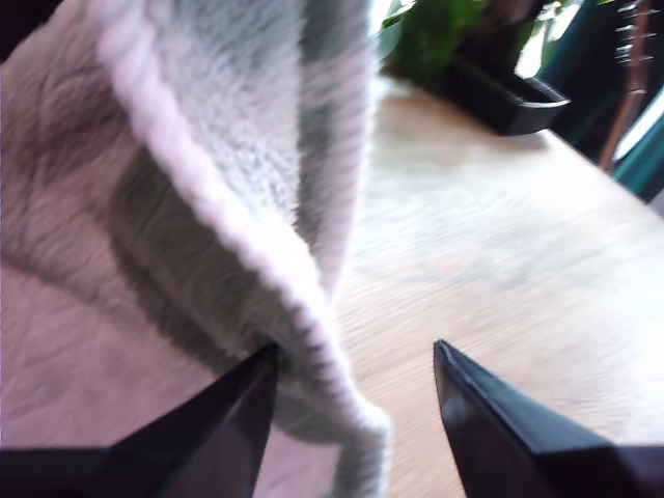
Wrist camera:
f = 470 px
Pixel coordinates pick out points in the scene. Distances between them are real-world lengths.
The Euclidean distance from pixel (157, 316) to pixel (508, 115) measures 444 millimetres.
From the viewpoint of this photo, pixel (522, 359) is 261 millimetres away.
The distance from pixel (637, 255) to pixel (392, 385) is 325 millimetres.
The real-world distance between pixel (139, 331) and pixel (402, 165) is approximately 264 millimetres.
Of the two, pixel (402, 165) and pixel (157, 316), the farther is pixel (402, 165).
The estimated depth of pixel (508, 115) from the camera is 503 millimetres.
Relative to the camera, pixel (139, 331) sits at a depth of 178 millimetres.
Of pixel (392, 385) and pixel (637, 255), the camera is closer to pixel (392, 385).
